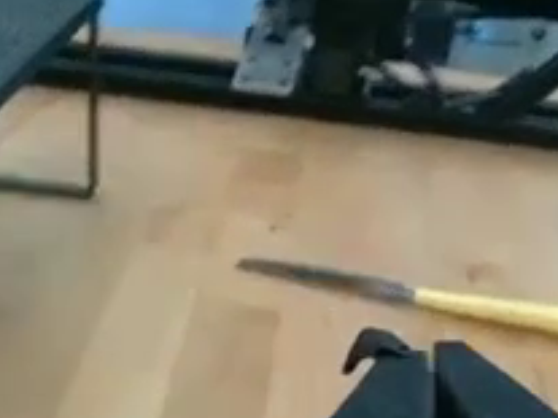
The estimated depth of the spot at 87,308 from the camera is 47.3 cm.
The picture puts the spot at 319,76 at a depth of 74.6 cm.
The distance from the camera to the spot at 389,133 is 72.5 cm.
